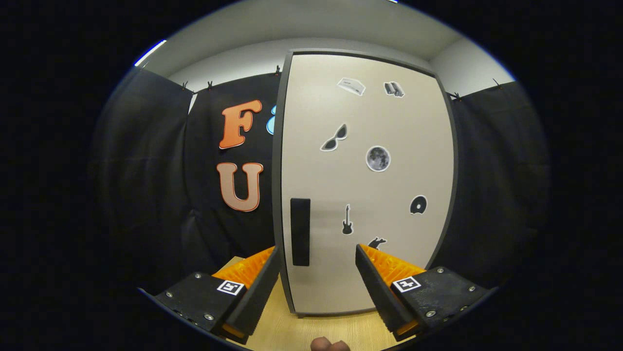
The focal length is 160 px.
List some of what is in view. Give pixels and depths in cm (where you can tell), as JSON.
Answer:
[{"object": "moon disc", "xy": [378, 158], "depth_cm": 25.7}, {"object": "black vertical handle", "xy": [300, 231], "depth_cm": 28.3}, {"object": "cabinet door", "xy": [389, 122], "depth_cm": 24.8}, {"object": "light wooden table", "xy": [311, 331]}, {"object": "guitar", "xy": [346, 223], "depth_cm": 27.5}, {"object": "shoe cabinet", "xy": [365, 185], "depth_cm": 26.5}]

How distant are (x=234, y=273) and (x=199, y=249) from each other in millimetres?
987

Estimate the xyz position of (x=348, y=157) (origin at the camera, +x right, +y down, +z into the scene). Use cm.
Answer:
(5.4, -4.6, 26.0)

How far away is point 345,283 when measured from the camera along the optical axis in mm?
299

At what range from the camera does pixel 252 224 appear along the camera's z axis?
765 millimetres

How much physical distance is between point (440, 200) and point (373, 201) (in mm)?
160

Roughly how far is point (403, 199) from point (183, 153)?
105.1cm

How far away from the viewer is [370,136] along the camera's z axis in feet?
0.83

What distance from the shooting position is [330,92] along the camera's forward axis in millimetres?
247

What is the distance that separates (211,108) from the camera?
28.14 inches

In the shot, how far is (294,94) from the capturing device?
0.25 metres

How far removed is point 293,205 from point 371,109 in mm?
244

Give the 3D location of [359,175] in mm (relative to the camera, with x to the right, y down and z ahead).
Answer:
(74, -13, 263)

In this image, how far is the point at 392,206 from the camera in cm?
26.7

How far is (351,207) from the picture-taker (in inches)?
10.67

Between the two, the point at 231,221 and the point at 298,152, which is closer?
the point at 298,152

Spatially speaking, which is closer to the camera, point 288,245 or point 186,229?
point 288,245

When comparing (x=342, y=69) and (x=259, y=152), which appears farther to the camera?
(x=259, y=152)
